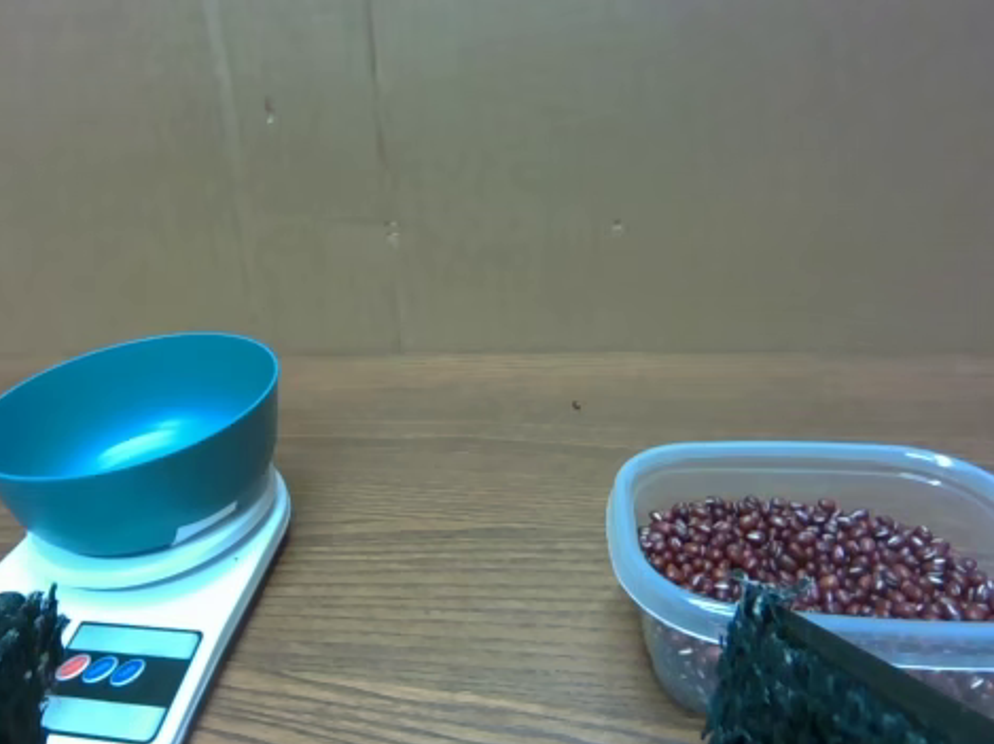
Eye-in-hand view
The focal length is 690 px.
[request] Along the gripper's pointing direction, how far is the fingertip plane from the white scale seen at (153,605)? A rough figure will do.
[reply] 191 mm
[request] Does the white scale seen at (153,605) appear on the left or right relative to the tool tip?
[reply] left
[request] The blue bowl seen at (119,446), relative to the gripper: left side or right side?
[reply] left
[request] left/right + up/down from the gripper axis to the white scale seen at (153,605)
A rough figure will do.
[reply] left 121 mm / down 173 mm
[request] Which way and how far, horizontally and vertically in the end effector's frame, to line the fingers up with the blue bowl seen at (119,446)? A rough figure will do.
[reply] left 179 mm / down 151 mm
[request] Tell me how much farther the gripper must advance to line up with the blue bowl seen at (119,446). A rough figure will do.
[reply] 310 mm
